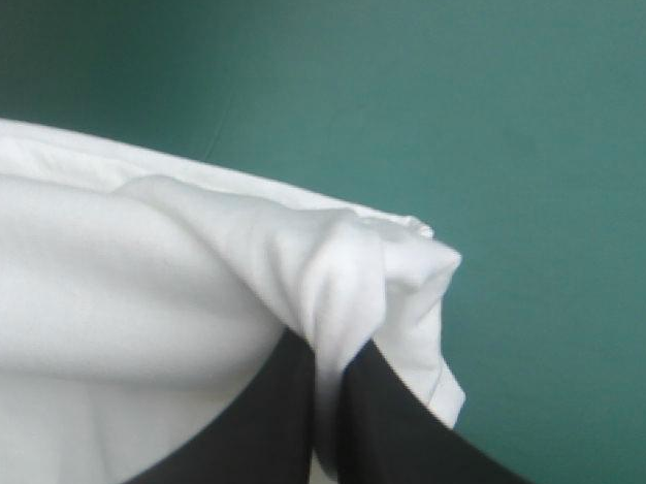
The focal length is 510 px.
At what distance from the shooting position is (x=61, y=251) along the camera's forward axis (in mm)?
150

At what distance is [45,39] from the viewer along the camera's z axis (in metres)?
0.19

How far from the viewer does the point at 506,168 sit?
19.2 centimetres

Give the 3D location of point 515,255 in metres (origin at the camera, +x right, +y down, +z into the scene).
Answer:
(0.071, 0.005, 0.191)

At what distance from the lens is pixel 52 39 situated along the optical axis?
0.19 m

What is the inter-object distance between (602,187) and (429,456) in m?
0.16

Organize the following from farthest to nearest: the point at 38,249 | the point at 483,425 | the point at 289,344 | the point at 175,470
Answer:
the point at 483,425 > the point at 38,249 > the point at 289,344 > the point at 175,470

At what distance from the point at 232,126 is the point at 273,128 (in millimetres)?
16

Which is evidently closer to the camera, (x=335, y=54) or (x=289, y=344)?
(x=289, y=344)

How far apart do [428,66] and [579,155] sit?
66 mm

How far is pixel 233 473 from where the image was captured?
63 millimetres

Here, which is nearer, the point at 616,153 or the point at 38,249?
the point at 38,249

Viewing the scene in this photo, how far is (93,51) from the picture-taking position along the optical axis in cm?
19.1

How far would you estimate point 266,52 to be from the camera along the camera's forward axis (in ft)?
0.63

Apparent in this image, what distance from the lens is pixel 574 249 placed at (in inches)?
7.54

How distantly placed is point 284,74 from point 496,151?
0.281 ft

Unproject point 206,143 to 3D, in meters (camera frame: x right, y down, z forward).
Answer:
(-0.044, -0.037, 0.191)

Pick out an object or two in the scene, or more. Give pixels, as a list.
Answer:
- T-shirt [331, 275]
